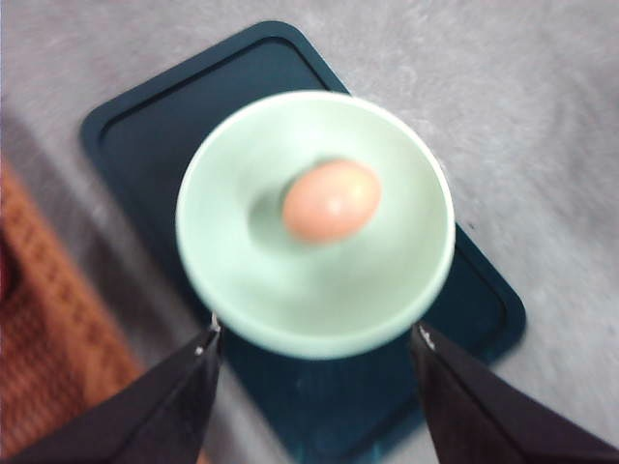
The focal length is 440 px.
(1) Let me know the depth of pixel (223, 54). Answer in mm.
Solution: Approx. 301 millimetres
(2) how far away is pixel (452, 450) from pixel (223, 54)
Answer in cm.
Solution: Approx. 28.1 centimetres
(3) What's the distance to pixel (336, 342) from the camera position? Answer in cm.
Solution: Approx. 20.3 centimetres
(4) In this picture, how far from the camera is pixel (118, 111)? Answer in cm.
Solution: Approx. 28.2 centimetres
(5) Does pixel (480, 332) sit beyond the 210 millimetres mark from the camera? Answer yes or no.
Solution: Yes
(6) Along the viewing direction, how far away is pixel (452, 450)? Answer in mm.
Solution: Approx. 99 millimetres
